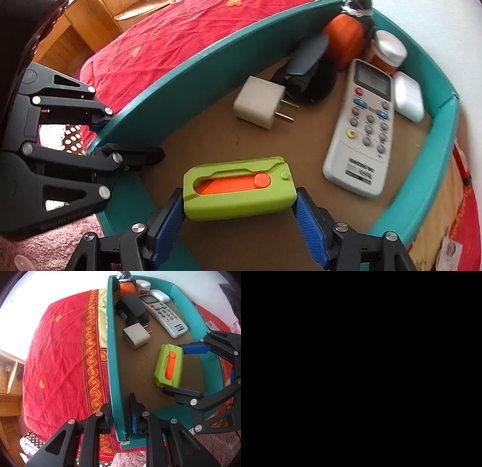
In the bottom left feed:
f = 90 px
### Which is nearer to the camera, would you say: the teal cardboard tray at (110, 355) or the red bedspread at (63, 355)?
It looks like the teal cardboard tray is nearer.

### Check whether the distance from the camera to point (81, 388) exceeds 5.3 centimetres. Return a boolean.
True

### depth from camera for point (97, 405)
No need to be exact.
The depth is 12 centimetres.

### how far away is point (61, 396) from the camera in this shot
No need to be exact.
It's 12 centimetres away.

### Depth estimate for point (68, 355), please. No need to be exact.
The depth is 14 centimetres.

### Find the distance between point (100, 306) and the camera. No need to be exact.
Around 16 centimetres.

